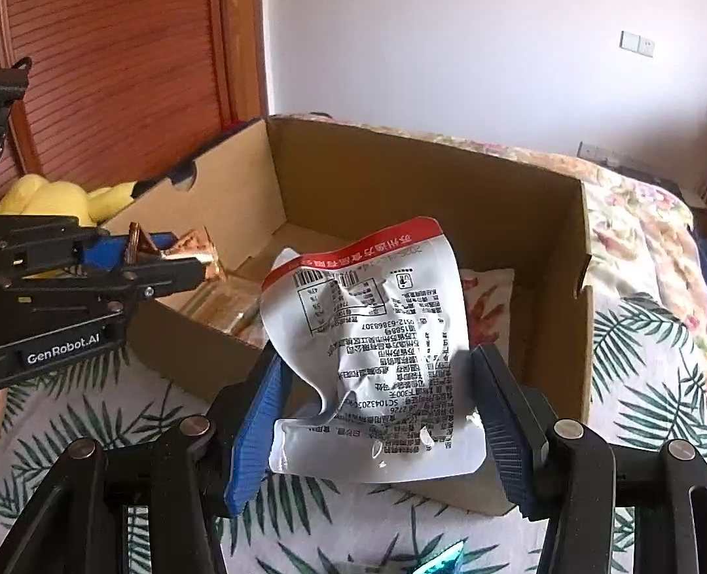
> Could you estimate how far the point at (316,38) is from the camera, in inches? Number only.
73.8
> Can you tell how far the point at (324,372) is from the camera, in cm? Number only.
11.2
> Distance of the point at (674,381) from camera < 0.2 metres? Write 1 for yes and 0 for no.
0
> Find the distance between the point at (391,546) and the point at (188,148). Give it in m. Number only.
1.196
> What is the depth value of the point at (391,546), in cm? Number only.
20.8
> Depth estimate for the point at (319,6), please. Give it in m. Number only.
1.740
